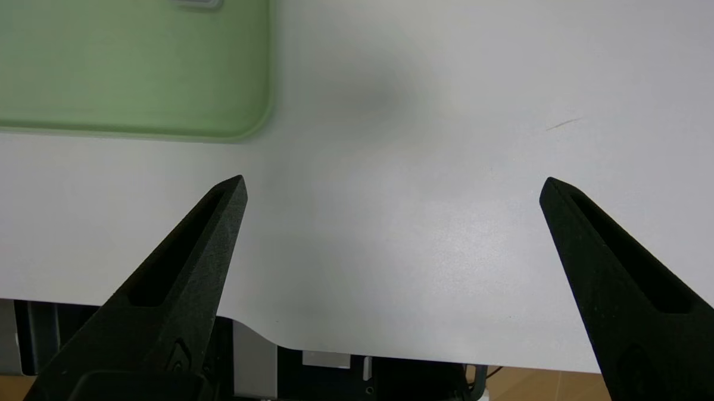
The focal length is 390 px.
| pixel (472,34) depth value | 25.9 cm |
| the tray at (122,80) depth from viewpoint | 28.1 cm |
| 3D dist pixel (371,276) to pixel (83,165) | 23.8 cm |
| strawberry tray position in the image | Can't see any strawberry tray |
